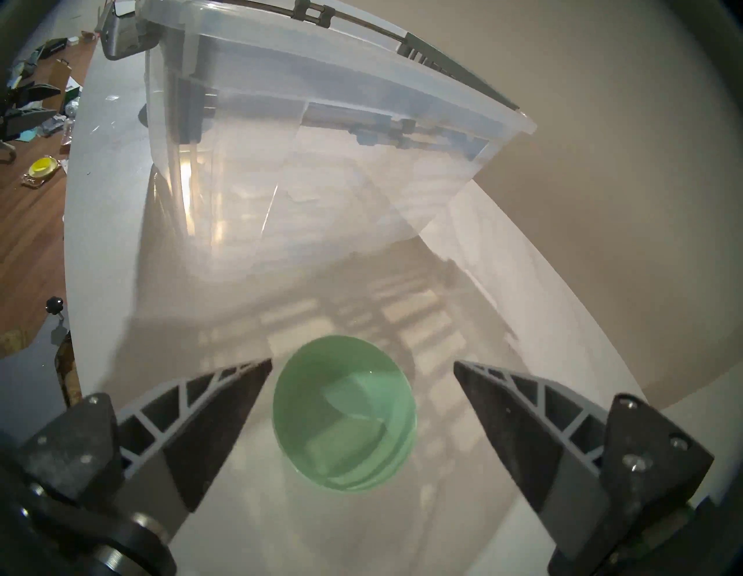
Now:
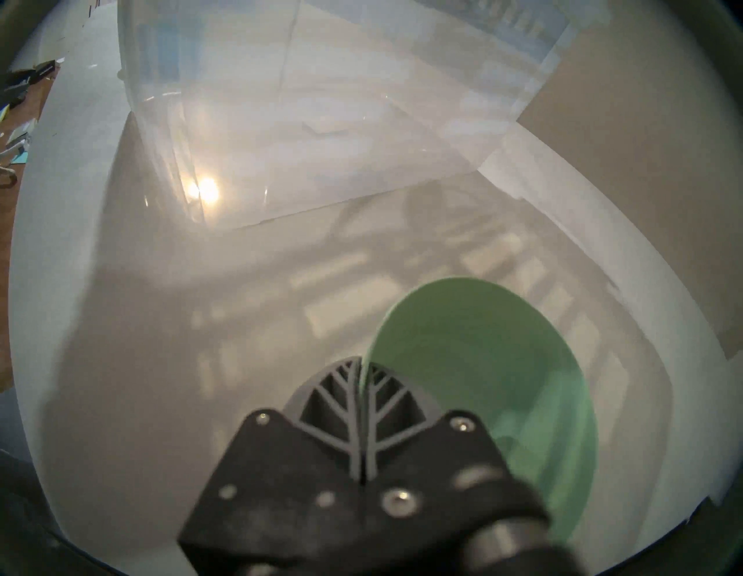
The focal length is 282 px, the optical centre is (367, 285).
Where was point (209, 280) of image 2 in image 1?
[211, 313]
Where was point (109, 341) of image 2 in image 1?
[148, 347]
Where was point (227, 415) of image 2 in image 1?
hidden
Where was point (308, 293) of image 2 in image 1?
[272, 327]
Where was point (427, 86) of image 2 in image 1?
[363, 203]
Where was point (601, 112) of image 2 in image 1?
[556, 177]
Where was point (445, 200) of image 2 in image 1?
[383, 262]
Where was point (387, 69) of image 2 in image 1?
[333, 201]
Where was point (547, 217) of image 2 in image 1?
[467, 276]
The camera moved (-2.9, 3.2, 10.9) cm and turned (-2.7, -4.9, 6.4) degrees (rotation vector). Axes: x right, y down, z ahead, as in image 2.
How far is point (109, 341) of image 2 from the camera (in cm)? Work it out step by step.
Match in image 1: (148, 347)
Lens distortion: too large to triangulate
Estimated depth ≈ 12.0 cm
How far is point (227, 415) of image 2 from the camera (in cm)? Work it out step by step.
Match in image 1: hidden, so can't triangulate
Estimated depth ≈ 12.1 cm
